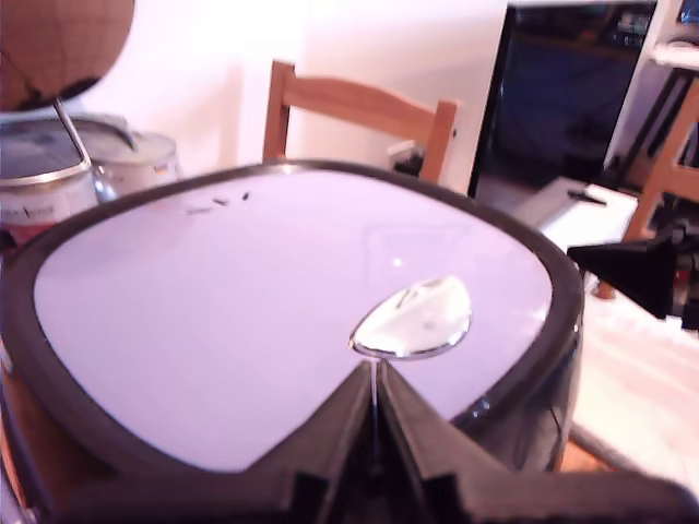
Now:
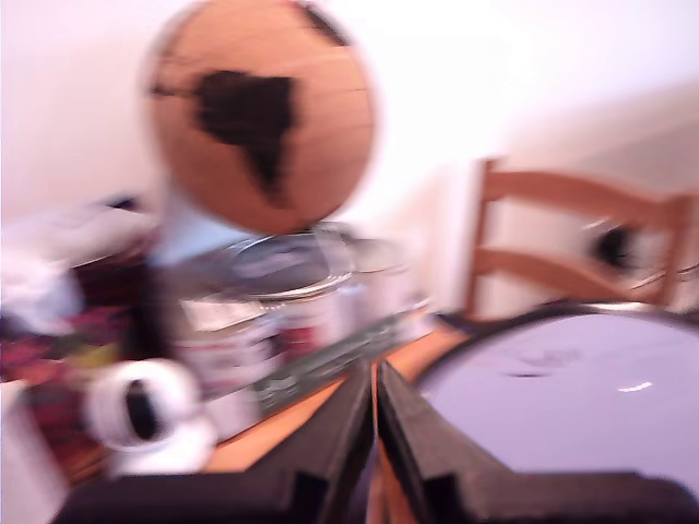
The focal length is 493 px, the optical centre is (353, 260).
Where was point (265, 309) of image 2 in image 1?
out of view
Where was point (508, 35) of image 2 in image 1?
out of view
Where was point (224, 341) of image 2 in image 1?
out of view
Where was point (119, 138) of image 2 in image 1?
out of view
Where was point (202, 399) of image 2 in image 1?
out of view
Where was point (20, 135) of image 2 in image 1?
out of view
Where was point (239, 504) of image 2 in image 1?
on the gripper
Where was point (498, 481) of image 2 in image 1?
on the gripper
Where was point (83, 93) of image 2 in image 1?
out of view
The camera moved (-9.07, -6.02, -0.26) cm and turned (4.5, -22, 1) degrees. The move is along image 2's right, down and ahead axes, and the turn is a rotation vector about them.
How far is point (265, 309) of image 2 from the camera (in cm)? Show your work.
Match in image 1: out of view, so can't triangulate
Depth by eye ≈ 50.0 cm
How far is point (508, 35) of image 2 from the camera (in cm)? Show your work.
Match in image 1: out of view, so can't triangulate
Depth by eye ≈ 80.4 cm
